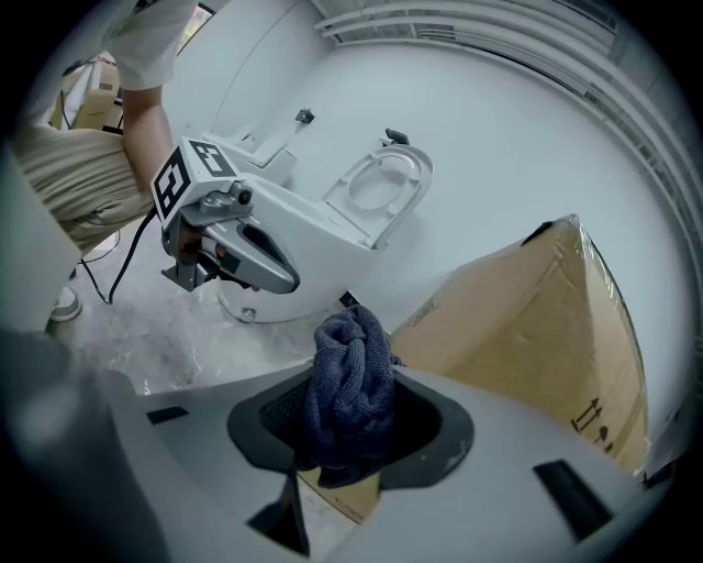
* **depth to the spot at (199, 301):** 0.434m
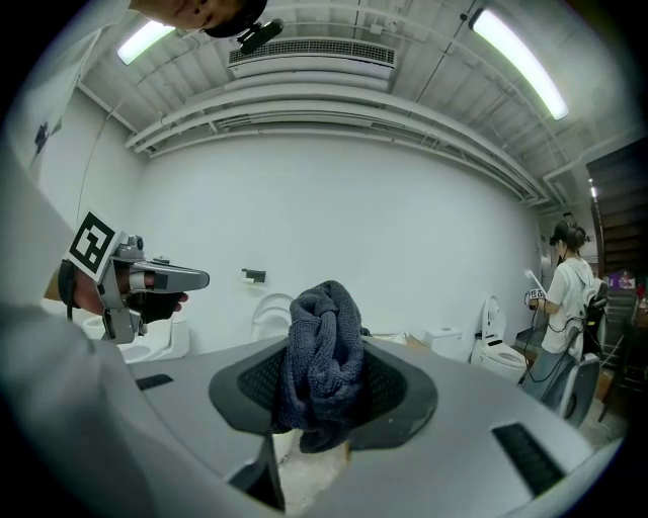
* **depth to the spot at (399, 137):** 1.208m
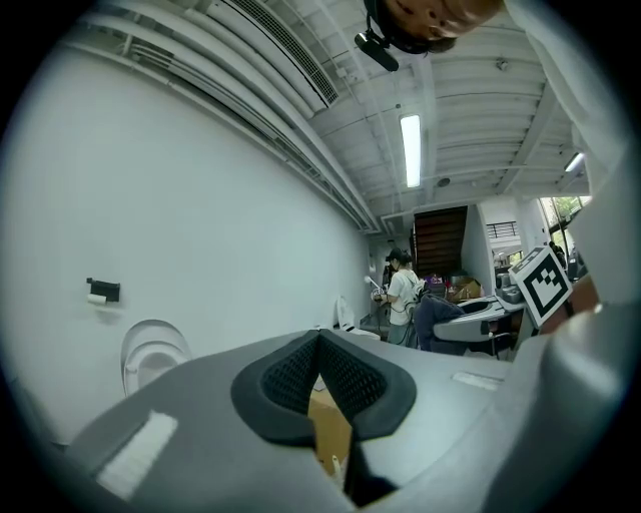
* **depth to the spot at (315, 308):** 1.757m
